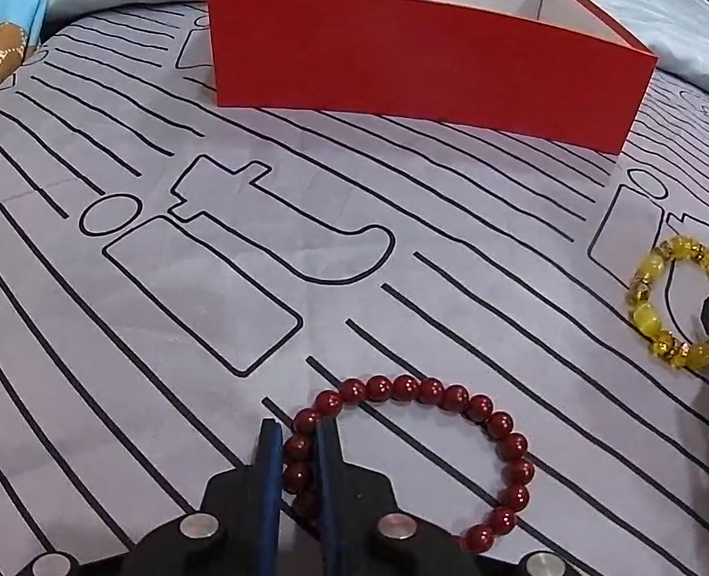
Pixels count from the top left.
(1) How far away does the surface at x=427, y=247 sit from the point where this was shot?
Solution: About 17.7 cm.
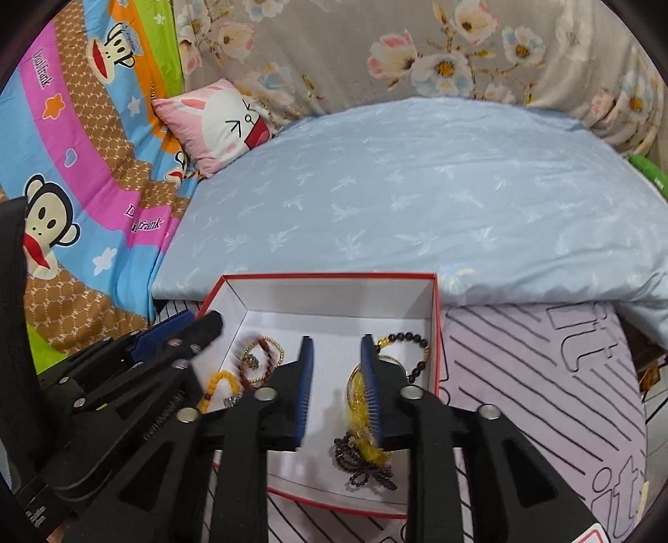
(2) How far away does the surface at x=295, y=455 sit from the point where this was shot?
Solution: About 18.5 cm.
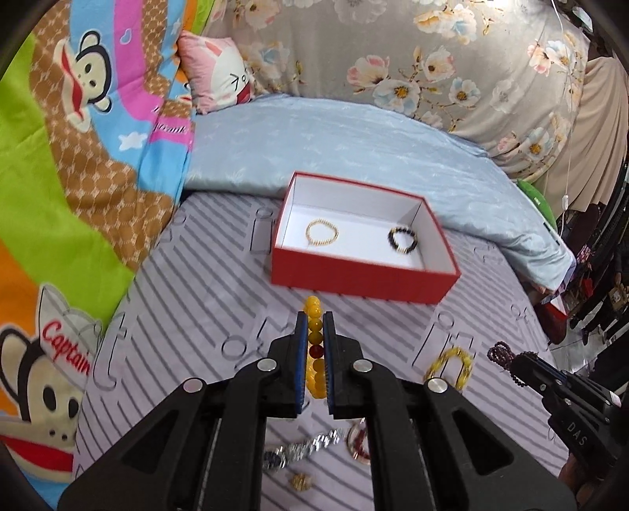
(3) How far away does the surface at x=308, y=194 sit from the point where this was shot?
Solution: About 40.1 cm.
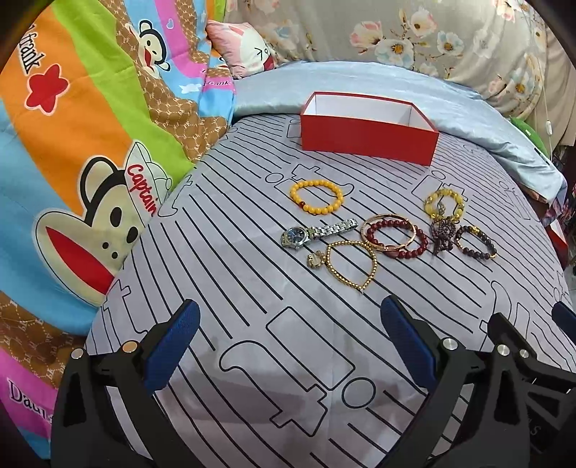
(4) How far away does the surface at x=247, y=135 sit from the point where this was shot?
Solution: About 42.2 cm.
